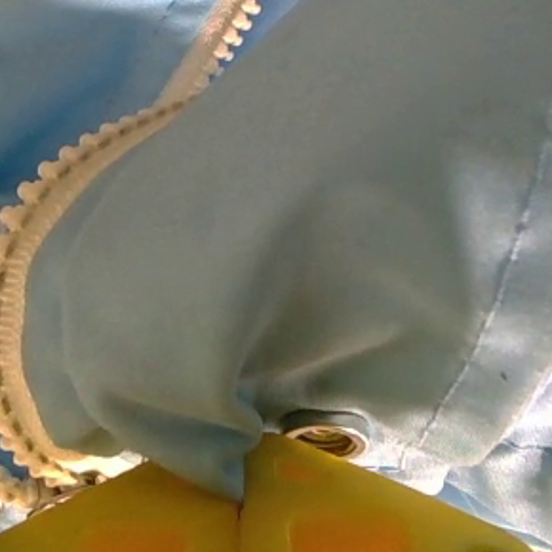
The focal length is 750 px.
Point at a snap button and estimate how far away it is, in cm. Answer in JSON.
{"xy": [335, 433], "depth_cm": 9.4}
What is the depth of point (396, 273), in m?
0.088
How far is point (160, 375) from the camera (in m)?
0.082
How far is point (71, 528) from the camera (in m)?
0.069
